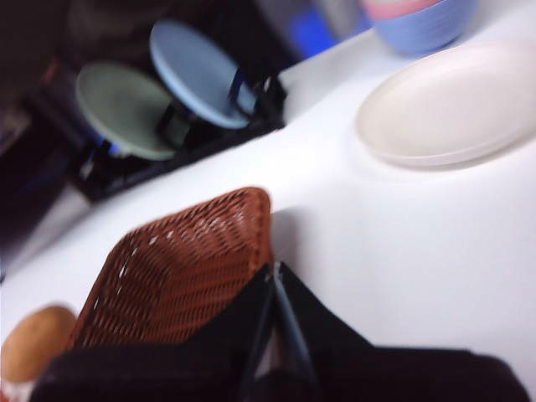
**The white plate @ x=462, y=102 must be brought in line with the gripper. Does it move left or right in the image?**
left

**To get the basket @ x=173, y=272 onto the white plate @ x=462, y=102, is the required image direction down or up?**
up

**Horizontally in the photo, is the path from the basket @ x=173, y=272 to the white plate @ x=462, y=102 to the right or to the left?**
right

